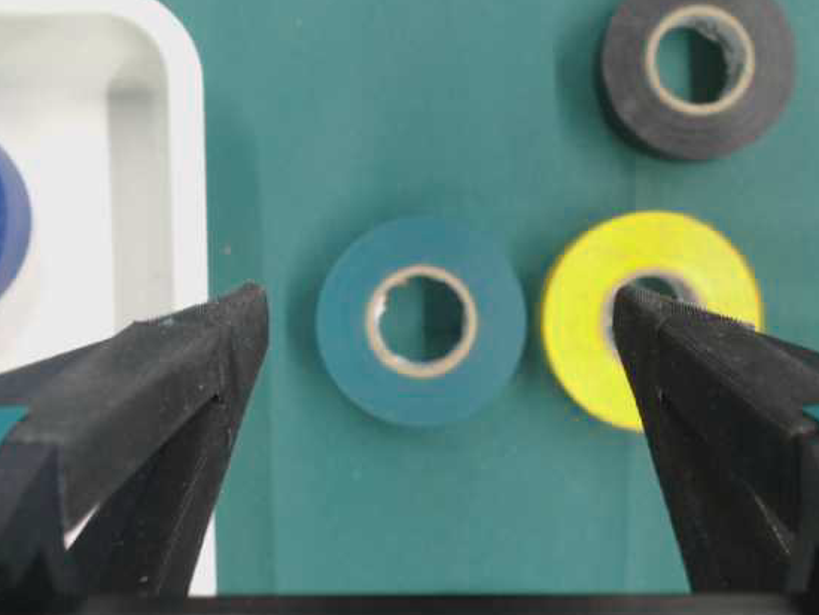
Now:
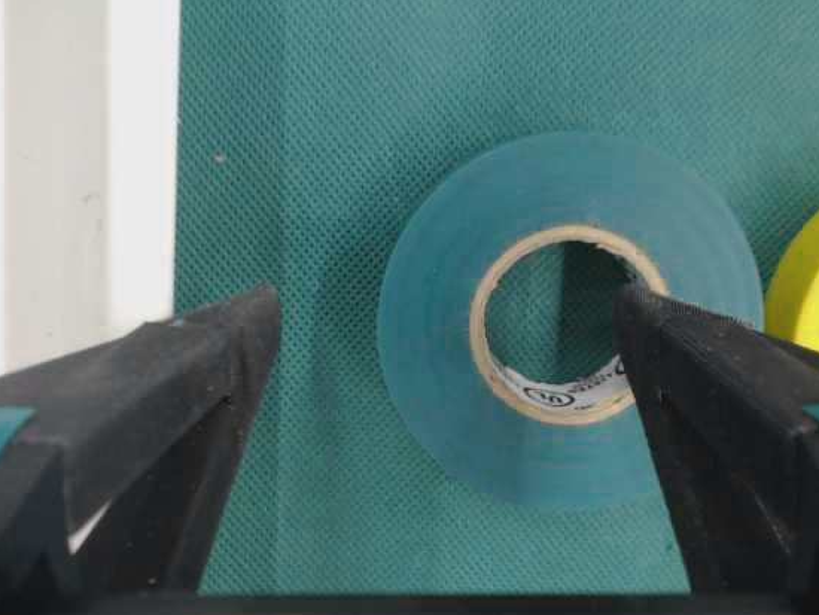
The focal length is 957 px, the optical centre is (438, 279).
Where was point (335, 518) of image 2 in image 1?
[305, 453]
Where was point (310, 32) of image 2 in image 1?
[271, 176]
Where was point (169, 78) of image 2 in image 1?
[199, 204]
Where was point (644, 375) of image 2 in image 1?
on the gripper
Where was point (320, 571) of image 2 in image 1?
[299, 486]
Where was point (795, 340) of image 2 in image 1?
[546, 317]
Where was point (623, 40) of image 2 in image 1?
[443, 166]
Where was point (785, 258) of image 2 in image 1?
[544, 276]
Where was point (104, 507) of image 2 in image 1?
on the gripper
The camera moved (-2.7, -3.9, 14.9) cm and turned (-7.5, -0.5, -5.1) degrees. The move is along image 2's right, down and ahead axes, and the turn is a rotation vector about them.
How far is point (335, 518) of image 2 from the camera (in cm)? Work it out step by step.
Same point in image 1: (305, 453)
Lens distortion: small
With the camera's turn undone = (305, 453) rotated by (7.5, 0.5, 5.1) degrees = (306, 314)
Parallax in y = 314 - 518 = -204 px
Pixels from centre = 314 - 279 = 35 px
Depth = (focal length * move down - pixels from centre * move ahead) / parallax = (957 * (-3.9) - 35 * 14.9) / (-204) = (-3732.3 - 521.5) / (-204) = -4253.8 / (-204) = 20.9 cm
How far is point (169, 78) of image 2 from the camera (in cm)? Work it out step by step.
Same point in image 1: (199, 204)
Lens distortion: small
With the camera's turn undone = (199, 204) rotated by (7.5, 0.5, 5.1) degrees = (216, 55)
Parallax in x = 216 - 169 = 47 px
Pixels from centre = 216 - 438 = -222 px
Depth = (focal length * move right - pixels from centre * move ahead) / parallax = (957 * (-2.7) - (-222) * 14.9) / 47 = (-2583.9 - (-3307.8)) / 47 = 723.9 / 47 = 15.4 cm
